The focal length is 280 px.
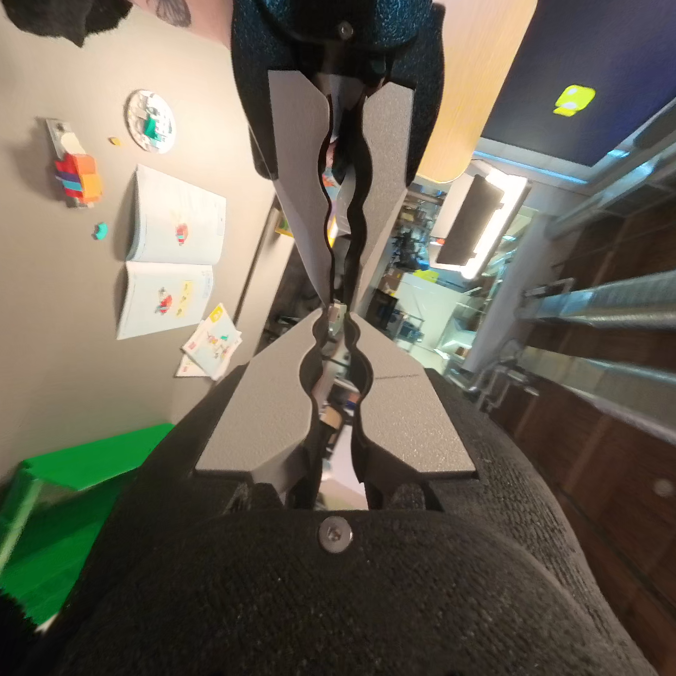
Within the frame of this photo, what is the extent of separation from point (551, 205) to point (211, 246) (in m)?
5.81

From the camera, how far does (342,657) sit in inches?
1.49

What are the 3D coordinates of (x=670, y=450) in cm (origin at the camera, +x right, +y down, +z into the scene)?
(264.1, 89.4, 225.5)

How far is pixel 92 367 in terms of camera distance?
412 millimetres

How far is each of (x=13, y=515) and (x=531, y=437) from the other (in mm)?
4708

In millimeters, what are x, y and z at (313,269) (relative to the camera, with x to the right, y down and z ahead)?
(-12, -34, 140)

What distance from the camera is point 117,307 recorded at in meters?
0.41

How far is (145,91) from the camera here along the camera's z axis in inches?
13.00

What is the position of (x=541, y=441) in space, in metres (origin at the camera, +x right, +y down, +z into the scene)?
(2.706, 1.376, 3.775)

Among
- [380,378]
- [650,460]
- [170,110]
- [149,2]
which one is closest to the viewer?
[380,378]

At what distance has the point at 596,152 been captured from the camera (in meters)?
1.78

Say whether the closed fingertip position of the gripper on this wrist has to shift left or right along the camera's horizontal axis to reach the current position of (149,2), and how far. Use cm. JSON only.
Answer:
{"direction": "left", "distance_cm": 11.3}

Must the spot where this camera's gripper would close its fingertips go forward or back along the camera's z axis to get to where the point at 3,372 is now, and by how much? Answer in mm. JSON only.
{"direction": "forward", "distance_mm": 163}

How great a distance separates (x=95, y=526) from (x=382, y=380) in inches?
28.30

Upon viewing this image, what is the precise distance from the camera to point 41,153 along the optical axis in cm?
27.5

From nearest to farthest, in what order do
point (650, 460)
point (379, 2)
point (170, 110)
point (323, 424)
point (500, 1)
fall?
point (379, 2), point (170, 110), point (500, 1), point (323, 424), point (650, 460)

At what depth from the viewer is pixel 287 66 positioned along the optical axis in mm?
116

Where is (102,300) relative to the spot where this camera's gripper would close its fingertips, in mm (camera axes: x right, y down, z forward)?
(-321, -37, 234)

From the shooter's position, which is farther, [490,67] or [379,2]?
[490,67]

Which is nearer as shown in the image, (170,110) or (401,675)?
(401,675)

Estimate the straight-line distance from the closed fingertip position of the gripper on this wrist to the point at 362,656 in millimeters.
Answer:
128

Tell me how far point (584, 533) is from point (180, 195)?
388.4cm

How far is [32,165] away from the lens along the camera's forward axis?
0.896 ft

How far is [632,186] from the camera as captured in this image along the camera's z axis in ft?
9.18

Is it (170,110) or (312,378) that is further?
(170,110)

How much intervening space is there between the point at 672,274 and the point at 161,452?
10.359 feet

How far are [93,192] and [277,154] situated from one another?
310mm
